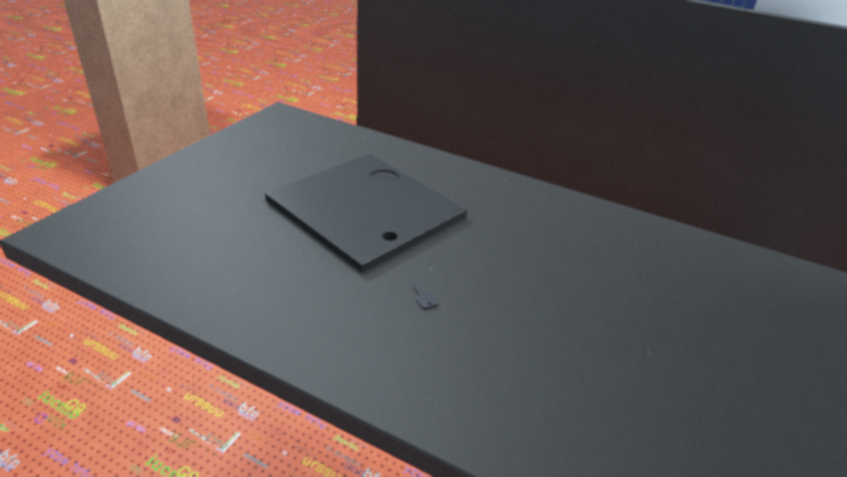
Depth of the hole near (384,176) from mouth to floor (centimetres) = 0.3
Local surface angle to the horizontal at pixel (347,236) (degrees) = 0
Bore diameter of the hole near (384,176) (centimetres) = 4.4
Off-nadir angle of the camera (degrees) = 54
